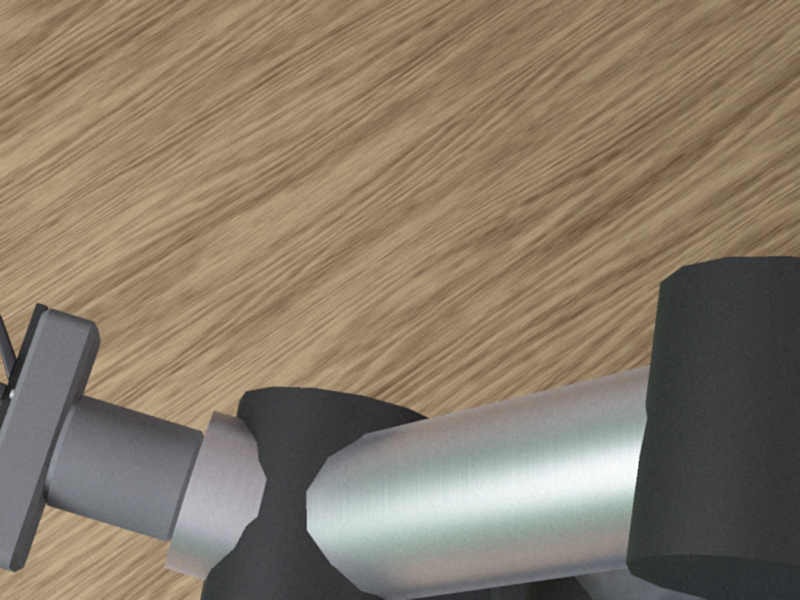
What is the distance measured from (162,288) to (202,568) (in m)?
1.264

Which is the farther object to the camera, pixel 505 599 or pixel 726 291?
pixel 505 599

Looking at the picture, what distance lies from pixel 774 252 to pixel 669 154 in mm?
177

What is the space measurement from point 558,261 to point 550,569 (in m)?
1.365

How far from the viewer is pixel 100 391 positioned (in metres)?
2.050

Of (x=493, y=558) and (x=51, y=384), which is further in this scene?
(x=51, y=384)

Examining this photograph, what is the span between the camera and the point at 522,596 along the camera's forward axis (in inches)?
42.71

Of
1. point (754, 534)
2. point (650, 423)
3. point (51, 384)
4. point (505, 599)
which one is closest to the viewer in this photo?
point (754, 534)

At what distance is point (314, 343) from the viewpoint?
206.7cm

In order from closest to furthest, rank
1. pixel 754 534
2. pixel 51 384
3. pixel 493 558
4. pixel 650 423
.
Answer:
pixel 754 534, pixel 650 423, pixel 493 558, pixel 51 384

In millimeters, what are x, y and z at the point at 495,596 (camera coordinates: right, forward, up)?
(60, 1088, -186)

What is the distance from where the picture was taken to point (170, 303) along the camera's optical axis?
6.833 ft

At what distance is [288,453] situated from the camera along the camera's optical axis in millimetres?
837

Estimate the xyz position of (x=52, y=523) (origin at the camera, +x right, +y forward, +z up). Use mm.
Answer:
(-402, 2002, -259)

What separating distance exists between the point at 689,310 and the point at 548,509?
108 millimetres

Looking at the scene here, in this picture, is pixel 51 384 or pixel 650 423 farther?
pixel 51 384

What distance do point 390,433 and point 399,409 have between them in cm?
3.3

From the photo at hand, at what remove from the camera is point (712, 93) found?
2165 mm

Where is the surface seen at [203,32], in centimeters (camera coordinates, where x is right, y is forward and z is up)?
(-24.9, 219.3, 33.9)

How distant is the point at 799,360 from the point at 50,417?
382 millimetres

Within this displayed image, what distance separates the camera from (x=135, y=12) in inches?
86.68

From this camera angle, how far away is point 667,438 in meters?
0.663

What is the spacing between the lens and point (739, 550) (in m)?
0.626
